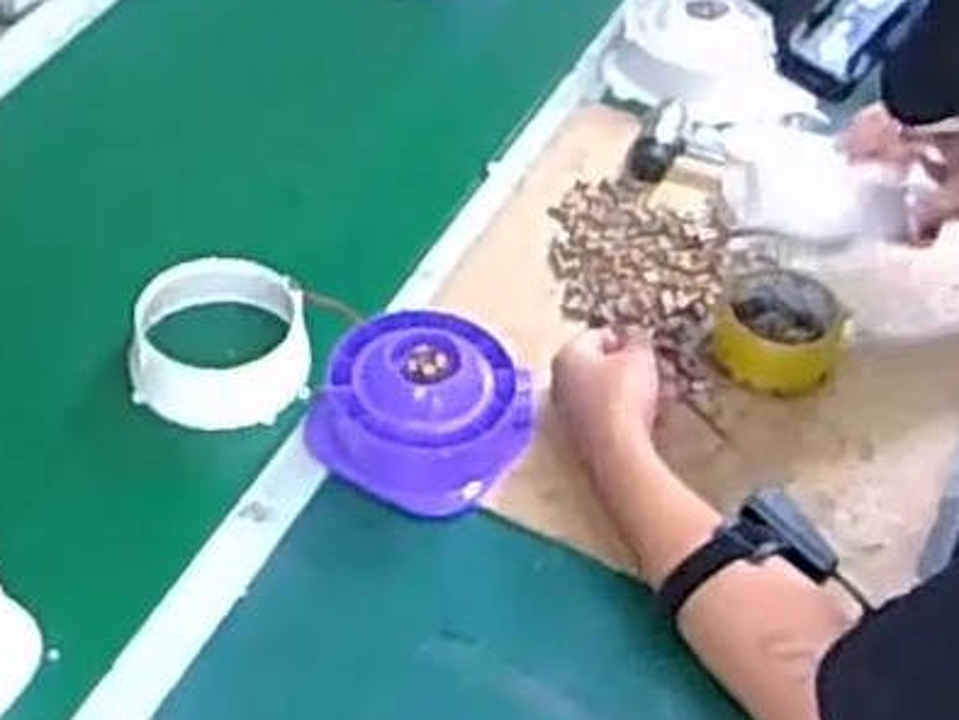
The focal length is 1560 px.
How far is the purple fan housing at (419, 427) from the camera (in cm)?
105.5
